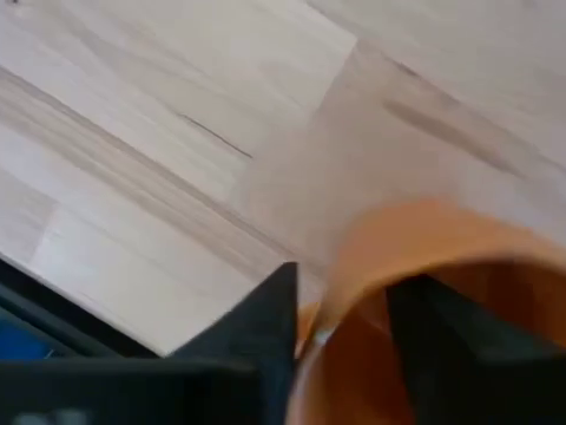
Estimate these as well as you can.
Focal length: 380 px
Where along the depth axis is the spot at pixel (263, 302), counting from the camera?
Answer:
7.7 centimetres
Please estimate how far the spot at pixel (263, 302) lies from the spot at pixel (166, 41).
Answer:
14.0 centimetres
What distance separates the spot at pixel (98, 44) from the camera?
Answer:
17.8 centimetres
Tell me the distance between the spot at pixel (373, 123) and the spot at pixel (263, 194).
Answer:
5.8 centimetres
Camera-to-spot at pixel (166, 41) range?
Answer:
17.1 centimetres
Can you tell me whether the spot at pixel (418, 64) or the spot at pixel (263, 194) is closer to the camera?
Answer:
the spot at pixel (418, 64)
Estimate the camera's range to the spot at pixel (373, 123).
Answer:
16.1 centimetres
